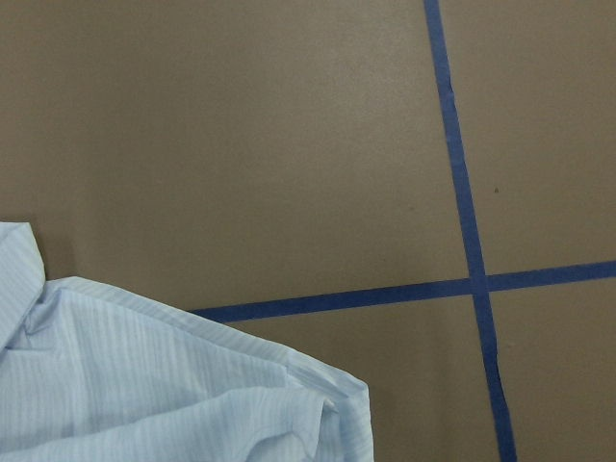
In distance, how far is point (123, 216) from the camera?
0.285 meters

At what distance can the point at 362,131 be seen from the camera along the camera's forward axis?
0.955 ft

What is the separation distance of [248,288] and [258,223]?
0.041m

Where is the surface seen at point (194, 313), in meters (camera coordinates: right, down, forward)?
(-0.070, 0.052, 0.274)

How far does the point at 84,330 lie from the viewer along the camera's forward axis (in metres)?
0.268

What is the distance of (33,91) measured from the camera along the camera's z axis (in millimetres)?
300

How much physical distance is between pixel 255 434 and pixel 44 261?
0.170m

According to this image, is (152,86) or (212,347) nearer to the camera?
(212,347)

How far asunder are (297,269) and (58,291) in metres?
0.148

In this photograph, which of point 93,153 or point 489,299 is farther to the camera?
point 93,153

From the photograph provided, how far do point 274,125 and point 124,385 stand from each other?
0.185 meters

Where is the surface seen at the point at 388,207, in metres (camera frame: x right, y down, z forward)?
(0.050, -0.014, 0.282)

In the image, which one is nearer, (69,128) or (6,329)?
(6,329)

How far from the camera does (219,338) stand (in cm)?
26.8

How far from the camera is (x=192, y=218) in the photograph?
0.283 m

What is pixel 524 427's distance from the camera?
258 millimetres

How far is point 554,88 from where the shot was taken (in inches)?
11.56

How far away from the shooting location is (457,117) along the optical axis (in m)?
0.291

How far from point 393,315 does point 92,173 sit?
0.696ft

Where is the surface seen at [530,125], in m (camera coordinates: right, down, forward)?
(0.144, -0.068, 0.289)

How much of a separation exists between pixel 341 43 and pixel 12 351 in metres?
0.286
